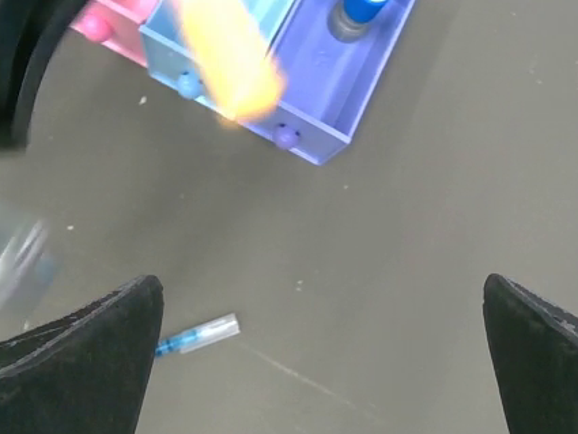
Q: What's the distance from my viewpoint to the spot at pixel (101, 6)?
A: Looks like 13.6 inches.
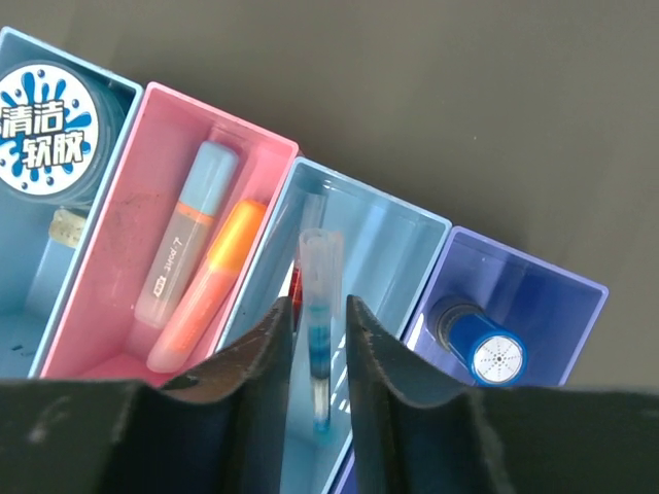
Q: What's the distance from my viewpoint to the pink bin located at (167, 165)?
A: Looks like 8.4 inches.
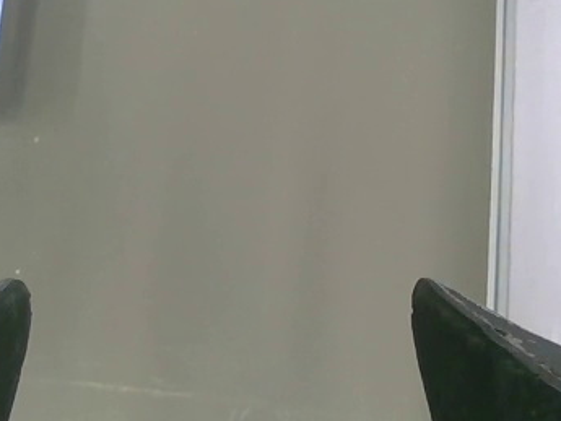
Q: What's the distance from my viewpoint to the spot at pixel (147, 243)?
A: Looks like 16.2 inches.
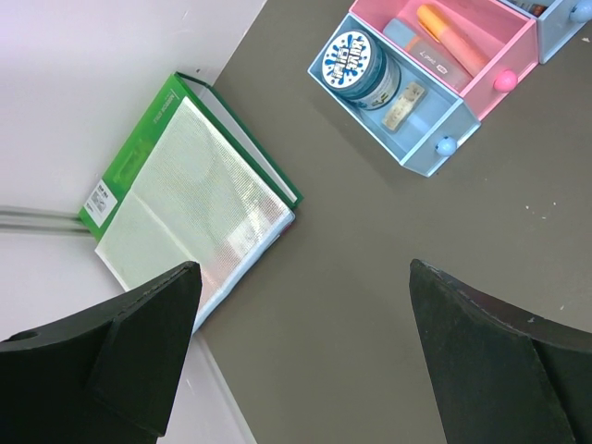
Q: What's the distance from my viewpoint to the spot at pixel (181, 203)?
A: Looks like 21.0 inches.
